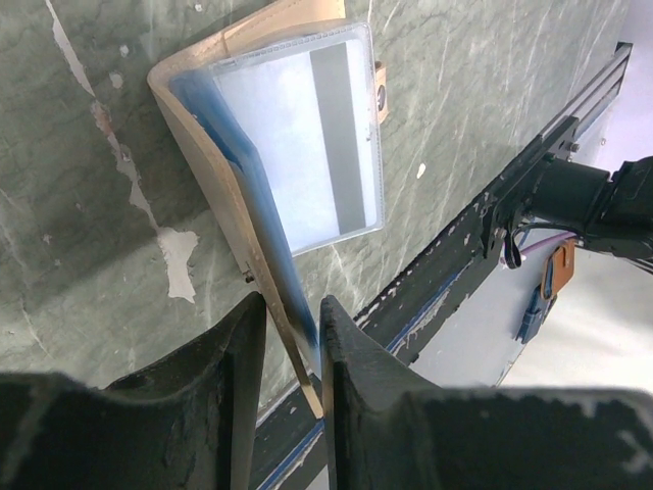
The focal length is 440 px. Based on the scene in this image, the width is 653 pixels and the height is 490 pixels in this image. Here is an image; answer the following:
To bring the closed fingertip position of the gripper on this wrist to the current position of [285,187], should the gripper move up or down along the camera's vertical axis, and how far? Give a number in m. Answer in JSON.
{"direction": "up", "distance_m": 0.042}

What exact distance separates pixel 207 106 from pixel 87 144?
0.04 metres

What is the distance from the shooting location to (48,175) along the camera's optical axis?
0.407 feet

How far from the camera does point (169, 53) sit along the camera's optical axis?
13.8 cm

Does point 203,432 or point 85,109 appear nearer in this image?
point 203,432

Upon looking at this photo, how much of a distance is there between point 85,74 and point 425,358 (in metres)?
0.39

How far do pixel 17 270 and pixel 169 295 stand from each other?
0.187 ft

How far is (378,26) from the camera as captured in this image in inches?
8.11

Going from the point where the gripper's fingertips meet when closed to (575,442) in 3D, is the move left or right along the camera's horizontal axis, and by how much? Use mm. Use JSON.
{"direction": "right", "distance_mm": 30}

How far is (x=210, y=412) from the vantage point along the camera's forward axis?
0.07m

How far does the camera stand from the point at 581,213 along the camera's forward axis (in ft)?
1.38

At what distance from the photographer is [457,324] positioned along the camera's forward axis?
0.47 meters

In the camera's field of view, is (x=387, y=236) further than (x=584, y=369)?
No

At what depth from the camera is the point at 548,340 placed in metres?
1.04

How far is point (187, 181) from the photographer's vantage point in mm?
160

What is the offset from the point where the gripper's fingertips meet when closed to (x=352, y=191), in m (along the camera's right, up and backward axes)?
(0.023, 0.042, -0.043)

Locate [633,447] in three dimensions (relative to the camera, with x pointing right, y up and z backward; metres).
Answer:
(0.022, -0.015, -0.032)

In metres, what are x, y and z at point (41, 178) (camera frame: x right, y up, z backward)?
(-0.082, 0.019, -0.123)

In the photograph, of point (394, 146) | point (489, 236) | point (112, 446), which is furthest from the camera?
point (489, 236)

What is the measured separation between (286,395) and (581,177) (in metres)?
0.35

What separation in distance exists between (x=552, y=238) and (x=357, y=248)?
35.9cm

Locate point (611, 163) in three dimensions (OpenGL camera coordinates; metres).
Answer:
(0.441, 0.125, -0.693)

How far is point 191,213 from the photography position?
0.17 metres

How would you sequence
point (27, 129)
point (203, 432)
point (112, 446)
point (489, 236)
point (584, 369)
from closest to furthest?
point (112, 446), point (203, 432), point (27, 129), point (489, 236), point (584, 369)

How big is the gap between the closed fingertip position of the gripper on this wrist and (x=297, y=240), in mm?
53

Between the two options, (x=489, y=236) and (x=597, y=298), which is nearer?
(x=489, y=236)

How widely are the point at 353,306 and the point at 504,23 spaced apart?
216 millimetres
